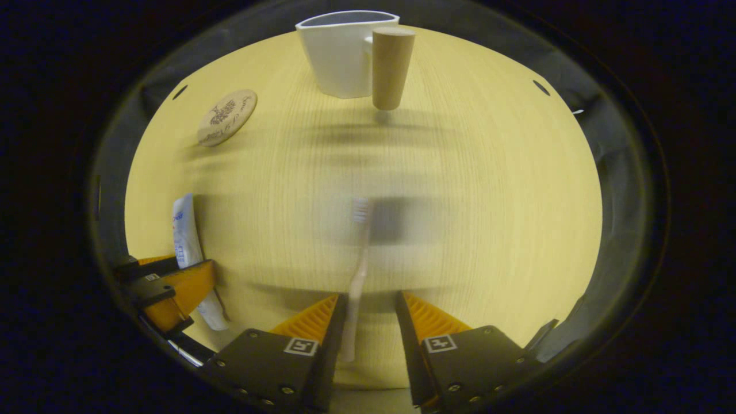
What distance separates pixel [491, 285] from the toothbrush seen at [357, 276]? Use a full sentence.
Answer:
A string stretched from pixel [491, 285] to the toothbrush seen at [357, 276] would measure 135 mm.
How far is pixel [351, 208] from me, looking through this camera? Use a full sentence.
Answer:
The camera is separated from pixel [351, 208] by 142 mm.
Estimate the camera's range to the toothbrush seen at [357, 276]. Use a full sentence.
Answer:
Along the camera's viewing axis, the toothbrush seen at [357, 276] is 137 mm out.
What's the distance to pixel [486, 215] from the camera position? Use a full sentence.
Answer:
The depth of pixel [486, 215] is 146 mm.
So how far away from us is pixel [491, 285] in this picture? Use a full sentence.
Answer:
The range from the camera to pixel [491, 285] is 141 mm.
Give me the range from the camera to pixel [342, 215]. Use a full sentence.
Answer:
From the lens, pixel [342, 215] is about 141 mm away.
